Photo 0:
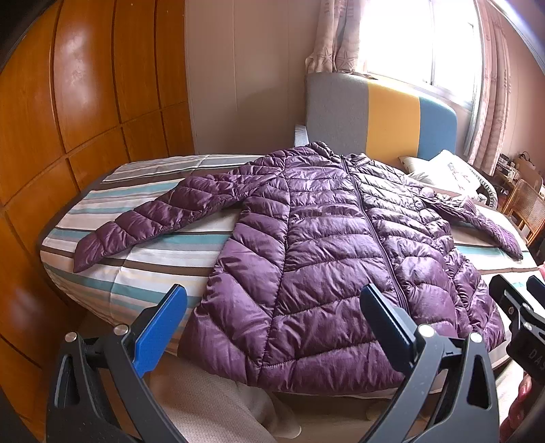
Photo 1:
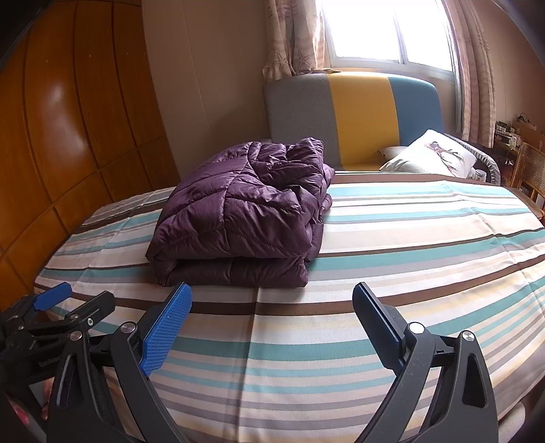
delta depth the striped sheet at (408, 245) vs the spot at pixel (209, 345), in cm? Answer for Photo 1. 7.2 cm.
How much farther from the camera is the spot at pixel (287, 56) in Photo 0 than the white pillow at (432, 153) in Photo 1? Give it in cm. 48.8 cm.
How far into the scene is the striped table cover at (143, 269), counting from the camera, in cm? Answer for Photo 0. 29.9 cm.
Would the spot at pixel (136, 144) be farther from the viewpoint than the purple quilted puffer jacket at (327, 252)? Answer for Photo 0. Yes.
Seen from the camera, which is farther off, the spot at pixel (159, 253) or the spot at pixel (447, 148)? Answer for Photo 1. The spot at pixel (447, 148).
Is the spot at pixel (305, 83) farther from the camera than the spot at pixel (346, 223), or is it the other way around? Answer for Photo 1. The spot at pixel (305, 83).
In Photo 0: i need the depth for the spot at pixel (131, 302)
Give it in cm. 25.1 cm.
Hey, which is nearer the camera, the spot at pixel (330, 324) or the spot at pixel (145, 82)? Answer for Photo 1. The spot at pixel (330, 324).
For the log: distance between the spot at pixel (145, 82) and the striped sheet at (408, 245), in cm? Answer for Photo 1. 203.2 cm.
